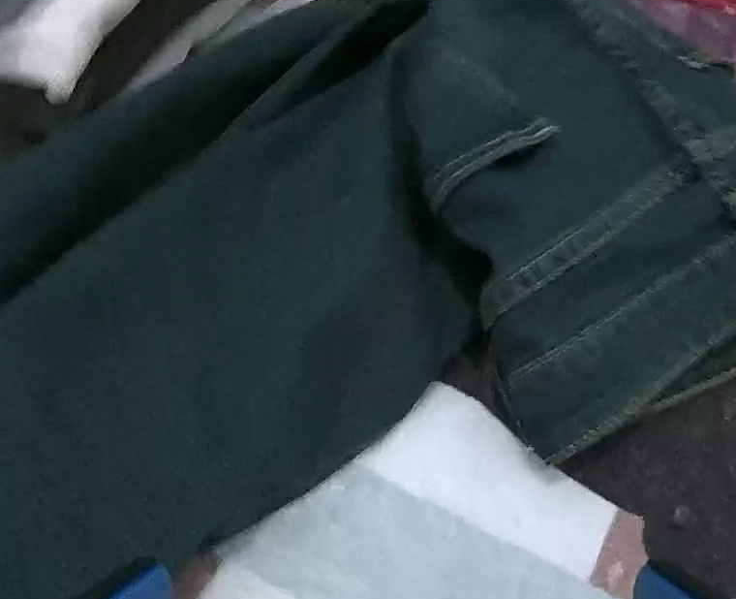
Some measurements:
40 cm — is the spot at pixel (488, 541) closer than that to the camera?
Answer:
Yes.
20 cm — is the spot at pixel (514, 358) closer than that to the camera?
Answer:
No.
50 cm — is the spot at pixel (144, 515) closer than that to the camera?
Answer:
Yes.
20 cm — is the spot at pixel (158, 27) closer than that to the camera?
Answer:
No.
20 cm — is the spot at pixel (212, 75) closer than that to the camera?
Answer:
No.
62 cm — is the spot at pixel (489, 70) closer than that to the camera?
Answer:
Yes.
